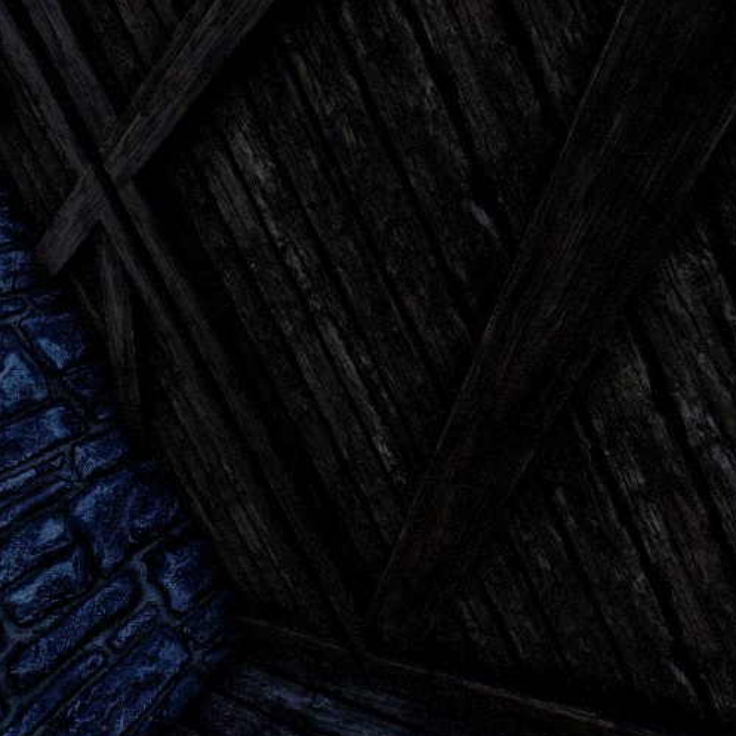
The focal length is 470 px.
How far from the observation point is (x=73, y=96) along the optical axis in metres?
2.14

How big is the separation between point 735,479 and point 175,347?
2378 millimetres

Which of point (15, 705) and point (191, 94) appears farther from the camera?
point (15, 705)

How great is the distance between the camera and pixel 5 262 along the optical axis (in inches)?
122

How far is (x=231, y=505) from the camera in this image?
311cm

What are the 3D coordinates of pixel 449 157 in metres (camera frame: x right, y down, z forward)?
(0.23, -0.61, 1.31)

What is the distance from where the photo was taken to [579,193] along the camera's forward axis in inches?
43.2

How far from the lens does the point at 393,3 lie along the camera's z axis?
3.99ft

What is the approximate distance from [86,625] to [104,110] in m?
2.97

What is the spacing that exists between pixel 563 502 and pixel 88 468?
2.99m

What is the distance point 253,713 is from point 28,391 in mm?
2427

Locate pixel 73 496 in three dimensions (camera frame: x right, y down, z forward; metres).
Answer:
(-1.89, 0.81, 3.16)

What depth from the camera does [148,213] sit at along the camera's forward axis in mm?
2152

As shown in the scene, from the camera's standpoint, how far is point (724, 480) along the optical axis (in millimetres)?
1266

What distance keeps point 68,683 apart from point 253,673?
1.09 metres

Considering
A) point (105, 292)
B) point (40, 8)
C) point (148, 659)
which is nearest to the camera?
point (40, 8)

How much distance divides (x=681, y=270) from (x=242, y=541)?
3.00 meters

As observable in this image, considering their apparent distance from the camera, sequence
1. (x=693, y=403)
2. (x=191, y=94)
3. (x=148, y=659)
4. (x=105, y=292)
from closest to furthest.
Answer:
(x=693, y=403)
(x=191, y=94)
(x=105, y=292)
(x=148, y=659)

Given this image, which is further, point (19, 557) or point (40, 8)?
point (19, 557)

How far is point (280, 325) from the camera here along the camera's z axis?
2.07 metres

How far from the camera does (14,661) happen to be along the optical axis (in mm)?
2841

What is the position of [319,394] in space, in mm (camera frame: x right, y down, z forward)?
(-215, 107, 2119)

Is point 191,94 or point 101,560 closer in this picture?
point 191,94
